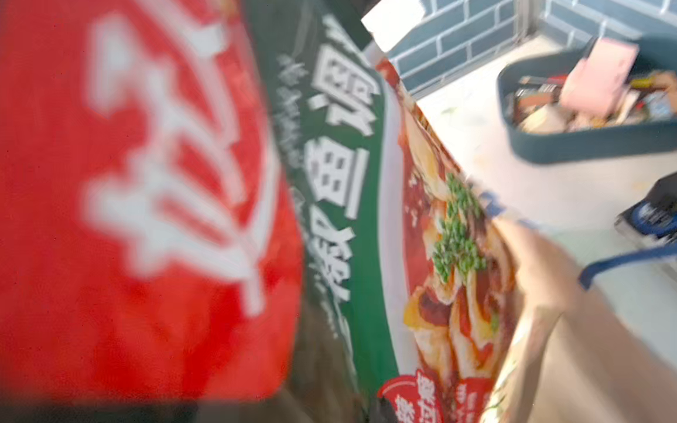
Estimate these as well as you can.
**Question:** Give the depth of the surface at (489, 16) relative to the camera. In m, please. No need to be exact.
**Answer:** The surface at (489, 16) sits about 0.71m away.

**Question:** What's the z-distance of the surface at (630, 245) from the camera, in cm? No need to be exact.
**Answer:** Approximately 43cm.

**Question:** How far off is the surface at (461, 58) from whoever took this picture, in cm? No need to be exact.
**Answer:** The depth is 75cm.

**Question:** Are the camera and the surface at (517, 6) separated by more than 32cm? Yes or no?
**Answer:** yes

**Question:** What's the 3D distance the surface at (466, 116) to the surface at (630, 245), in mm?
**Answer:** The distance is about 295mm.

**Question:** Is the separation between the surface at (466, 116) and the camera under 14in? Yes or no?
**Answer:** no

